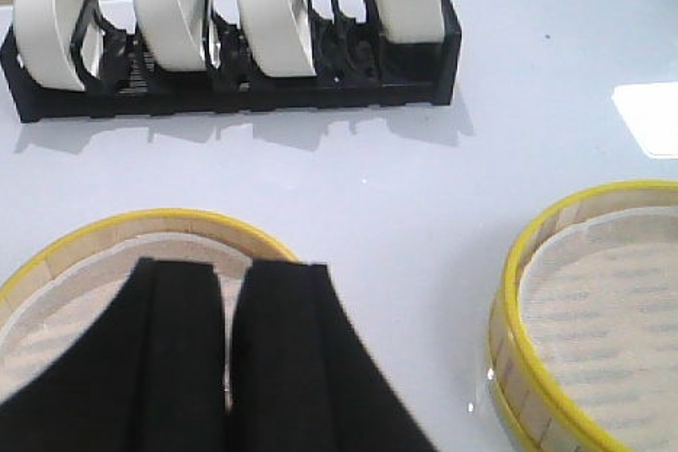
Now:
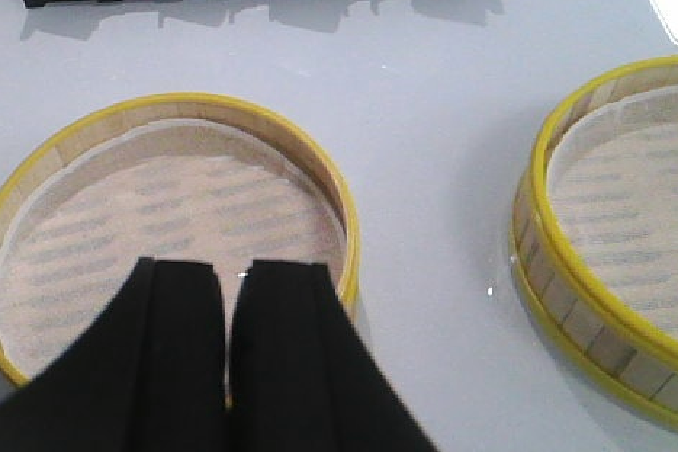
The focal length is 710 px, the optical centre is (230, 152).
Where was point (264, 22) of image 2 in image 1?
[249, 139]
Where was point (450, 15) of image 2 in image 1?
[424, 136]
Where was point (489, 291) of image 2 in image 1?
[469, 408]
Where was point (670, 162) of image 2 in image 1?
[634, 281]
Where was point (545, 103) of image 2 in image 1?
[515, 222]
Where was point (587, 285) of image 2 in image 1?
[559, 405]
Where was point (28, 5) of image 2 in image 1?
[23, 120]
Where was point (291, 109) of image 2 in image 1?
[274, 224]
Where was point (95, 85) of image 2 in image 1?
[85, 197]
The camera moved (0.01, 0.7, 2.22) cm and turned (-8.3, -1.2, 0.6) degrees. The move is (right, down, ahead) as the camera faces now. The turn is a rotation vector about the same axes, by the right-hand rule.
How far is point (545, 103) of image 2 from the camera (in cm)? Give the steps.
Match in image 1: (515, 222)
Lens distortion: small
Without the rotation = (515, 222) rotated by (8.3, 1.2, -0.6) degrees = (532, 116)
Disparity in x = 532 - 545 = -13 px
Pixels from centre = 532 - 230 = 302 px
Depth = (focal length × move right - pixels from centre × move ahead) / disparity = (710 × 0.01 - 302 × 2.22) / (-13) = (7.1 - 670.44) / (-13) = -663.34 / (-13) = 51.0 cm
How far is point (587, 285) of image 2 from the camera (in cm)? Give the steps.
Match in image 1: (559, 405)
Lens distortion: small
Without the rotation = (559, 405) rotated by (8.3, 1.2, -0.6) degrees = (566, 293)
Disparity in x = 566 - 587 = -21 px
Pixels from centre = 566 - 230 = 336 px
Depth = (focal length × move right - pixels from centre × move ahead) / disparity = (710 × 0.01 - 336 × 2.22) / (-21) = (7.1 - 745.92) / (-21) = -738.82 / (-21) = 35.2 cm
